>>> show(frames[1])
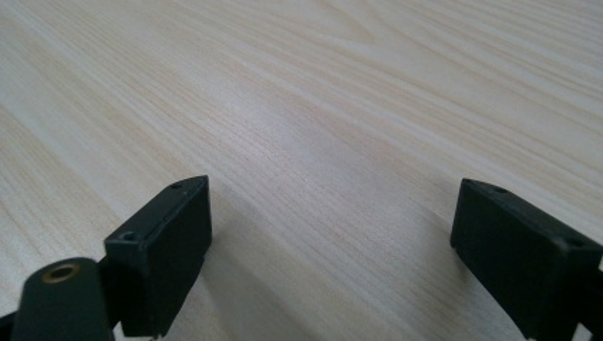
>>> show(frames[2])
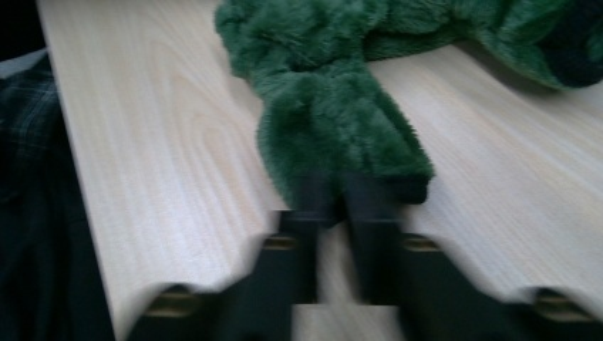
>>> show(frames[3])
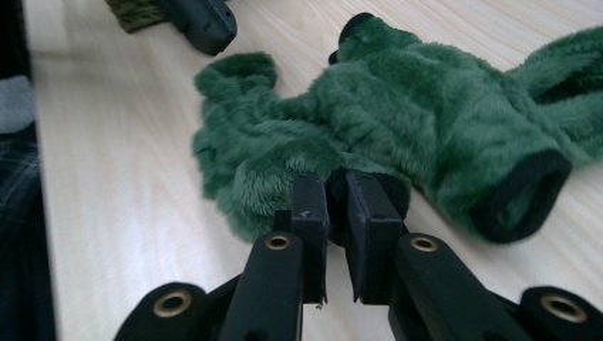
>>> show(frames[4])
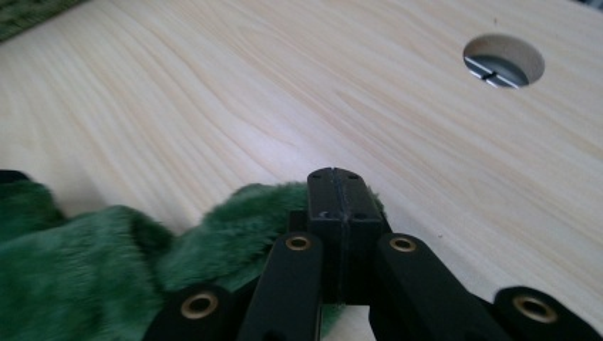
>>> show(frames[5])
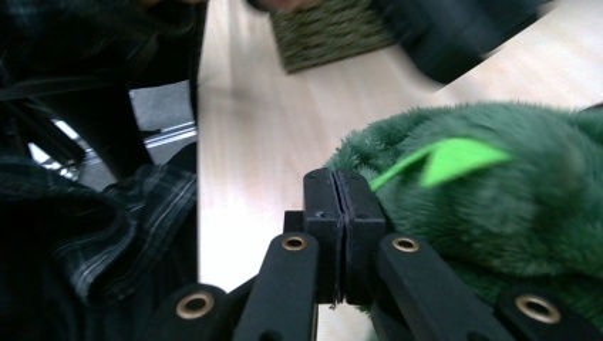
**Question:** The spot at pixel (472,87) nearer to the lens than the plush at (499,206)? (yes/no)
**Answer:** no

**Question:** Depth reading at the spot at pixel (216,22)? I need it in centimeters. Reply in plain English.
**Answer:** Roughly 39.7 cm.

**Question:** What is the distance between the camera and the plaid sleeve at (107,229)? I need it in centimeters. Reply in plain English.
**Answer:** 26.1 cm.

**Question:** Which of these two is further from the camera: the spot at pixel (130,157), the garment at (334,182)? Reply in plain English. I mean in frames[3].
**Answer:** The spot at pixel (130,157) lies farther out.

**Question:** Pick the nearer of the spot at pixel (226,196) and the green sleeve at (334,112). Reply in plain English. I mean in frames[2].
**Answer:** The nearer one is the green sleeve at (334,112).

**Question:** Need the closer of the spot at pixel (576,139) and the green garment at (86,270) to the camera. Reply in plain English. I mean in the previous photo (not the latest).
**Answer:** The green garment at (86,270), I think.

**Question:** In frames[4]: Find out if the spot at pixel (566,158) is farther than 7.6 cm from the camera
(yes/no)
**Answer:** yes

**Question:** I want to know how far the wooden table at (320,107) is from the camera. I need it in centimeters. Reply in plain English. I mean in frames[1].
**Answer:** 13.1 cm, roughly.

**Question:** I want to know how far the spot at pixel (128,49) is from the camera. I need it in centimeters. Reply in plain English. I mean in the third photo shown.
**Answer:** Depth: 29.0 cm.

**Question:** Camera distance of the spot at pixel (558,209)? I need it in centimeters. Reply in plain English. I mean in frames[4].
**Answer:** 15.2 cm from the camera.

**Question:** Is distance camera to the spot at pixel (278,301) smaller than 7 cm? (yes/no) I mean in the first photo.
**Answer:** no

